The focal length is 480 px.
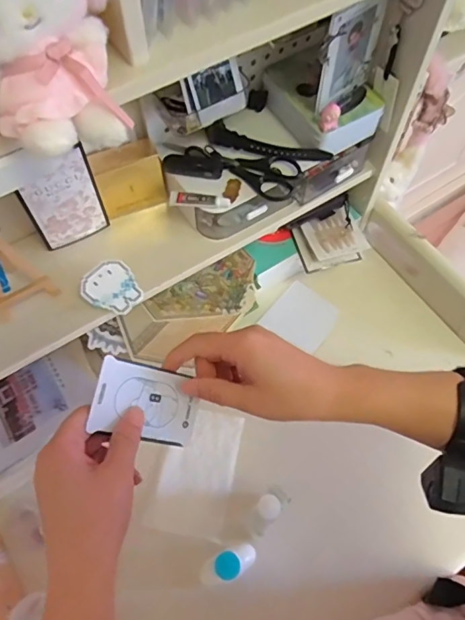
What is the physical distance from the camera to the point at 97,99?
286mm

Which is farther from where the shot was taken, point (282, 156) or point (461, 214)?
point (461, 214)

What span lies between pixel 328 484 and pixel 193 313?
10.50 inches

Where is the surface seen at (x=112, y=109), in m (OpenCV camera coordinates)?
(-0.072, -0.121, 0.292)

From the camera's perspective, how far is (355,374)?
351 millimetres

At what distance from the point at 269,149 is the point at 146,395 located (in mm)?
328

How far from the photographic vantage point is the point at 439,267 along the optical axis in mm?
654

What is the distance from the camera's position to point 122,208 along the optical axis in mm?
591

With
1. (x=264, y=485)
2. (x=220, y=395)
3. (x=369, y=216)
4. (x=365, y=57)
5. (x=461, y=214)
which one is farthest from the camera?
(x=461, y=214)

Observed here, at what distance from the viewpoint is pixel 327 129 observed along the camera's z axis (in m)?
0.525

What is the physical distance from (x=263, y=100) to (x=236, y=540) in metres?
0.520

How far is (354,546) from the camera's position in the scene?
22.31 inches

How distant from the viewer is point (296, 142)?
0.574 m

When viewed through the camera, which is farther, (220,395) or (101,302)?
(101,302)

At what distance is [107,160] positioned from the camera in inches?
21.45

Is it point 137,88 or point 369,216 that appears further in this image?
point 369,216

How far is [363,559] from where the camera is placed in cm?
56.2

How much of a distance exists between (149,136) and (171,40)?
0.662ft

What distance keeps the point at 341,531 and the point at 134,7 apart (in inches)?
21.99

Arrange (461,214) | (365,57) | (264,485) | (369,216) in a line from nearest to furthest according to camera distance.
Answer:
(365,57), (264,485), (369,216), (461,214)

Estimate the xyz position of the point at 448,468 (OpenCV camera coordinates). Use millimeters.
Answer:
(142, 104, 318)

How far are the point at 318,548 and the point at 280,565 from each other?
49 mm

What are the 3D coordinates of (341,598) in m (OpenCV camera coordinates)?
(0.122, 0.324, 0.546)
